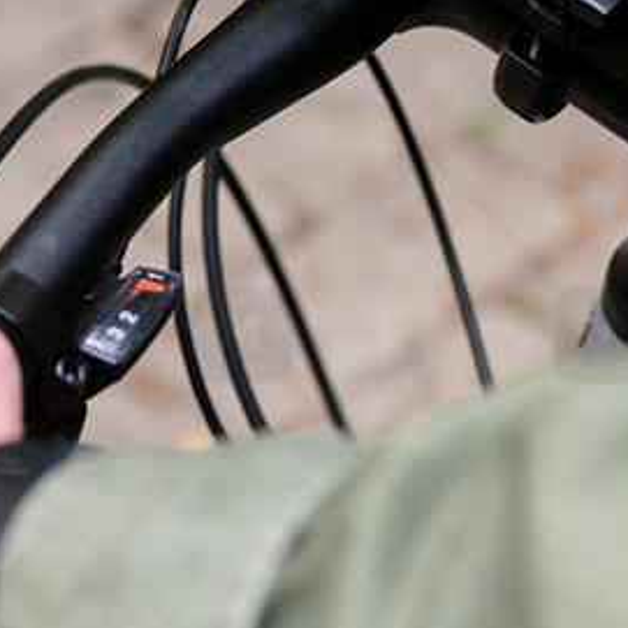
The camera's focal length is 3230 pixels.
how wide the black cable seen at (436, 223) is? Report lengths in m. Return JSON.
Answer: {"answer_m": 0.005}
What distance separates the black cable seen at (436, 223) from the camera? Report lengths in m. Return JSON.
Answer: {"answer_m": 0.873}
